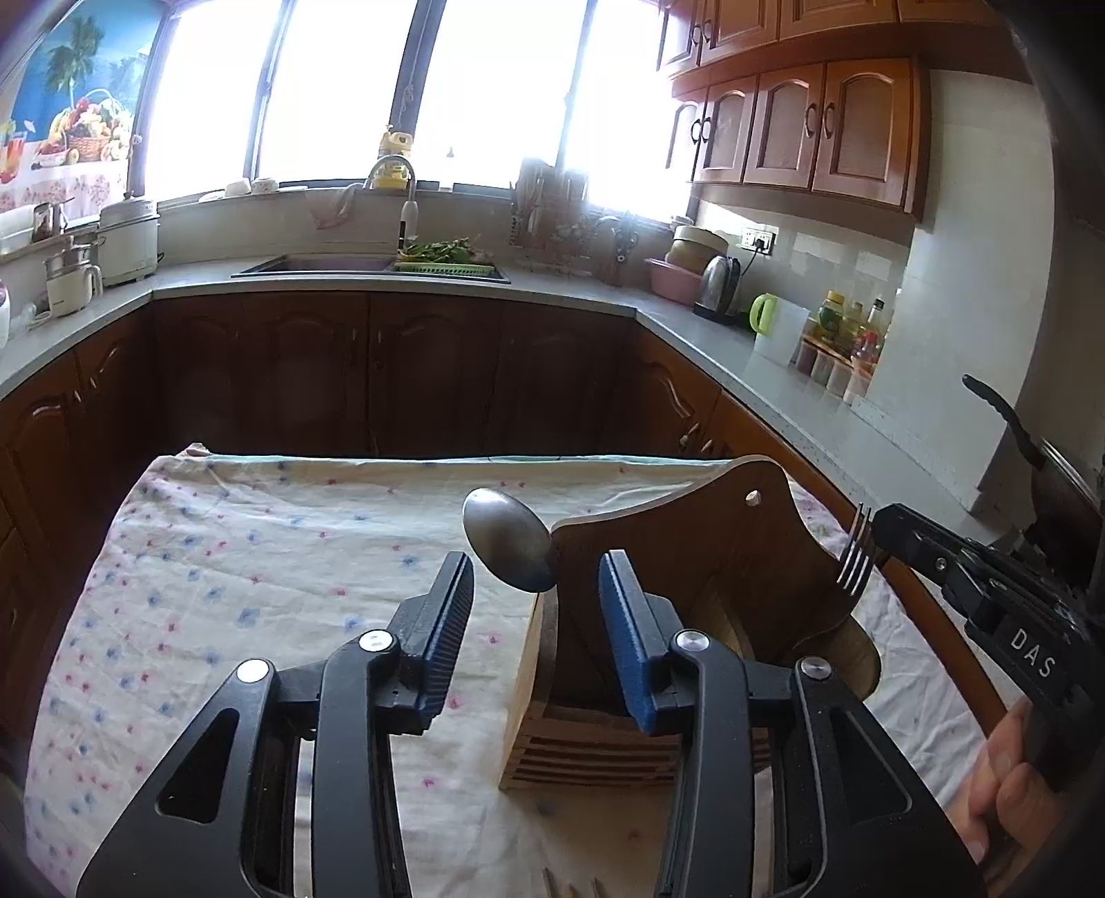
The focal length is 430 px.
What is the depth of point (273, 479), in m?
0.345
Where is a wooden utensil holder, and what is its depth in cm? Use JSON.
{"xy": [698, 553], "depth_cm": 15.5}
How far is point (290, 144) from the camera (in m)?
1.204
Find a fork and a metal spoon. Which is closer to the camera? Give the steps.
Fork: pixel (857, 561), depth: about 14.3 cm
Metal spoon: pixel (510, 539), depth: about 11.3 cm
Compare the depths: 11.3 < 14.3
Closer to the camera: metal spoon
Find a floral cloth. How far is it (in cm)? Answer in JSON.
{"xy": [242, 588], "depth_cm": 24.4}
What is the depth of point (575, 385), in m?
1.212
